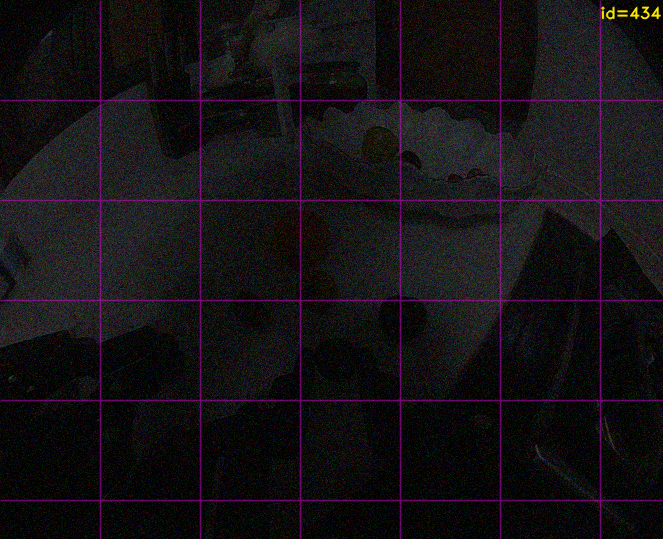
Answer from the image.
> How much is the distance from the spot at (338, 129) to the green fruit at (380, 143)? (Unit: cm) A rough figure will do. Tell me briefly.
8 cm
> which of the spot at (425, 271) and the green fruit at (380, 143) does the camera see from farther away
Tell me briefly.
The green fruit at (380, 143) is further away.
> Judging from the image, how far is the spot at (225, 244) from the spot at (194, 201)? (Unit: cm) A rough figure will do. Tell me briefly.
About 13 cm apart.
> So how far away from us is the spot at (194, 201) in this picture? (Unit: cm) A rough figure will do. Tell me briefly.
29 cm.
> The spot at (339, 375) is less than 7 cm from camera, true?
nope
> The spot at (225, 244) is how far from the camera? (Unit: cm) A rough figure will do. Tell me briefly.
The depth is 22 cm.
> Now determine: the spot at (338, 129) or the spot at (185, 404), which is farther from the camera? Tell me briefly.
The more distant is the spot at (338, 129).
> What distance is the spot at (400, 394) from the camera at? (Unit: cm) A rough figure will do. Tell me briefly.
Estimated at 9 cm.
